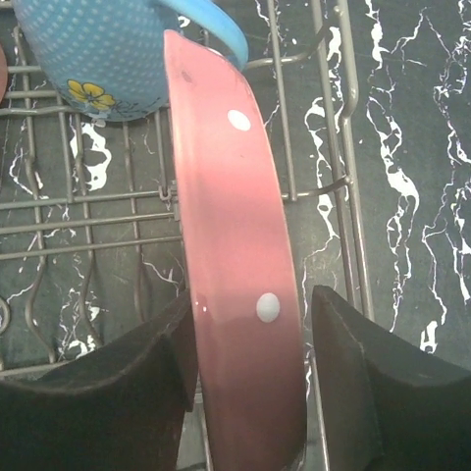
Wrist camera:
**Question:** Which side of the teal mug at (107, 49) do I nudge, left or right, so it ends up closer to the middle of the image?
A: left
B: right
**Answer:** A: left

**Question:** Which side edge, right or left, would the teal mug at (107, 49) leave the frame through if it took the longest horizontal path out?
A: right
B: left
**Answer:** A: right

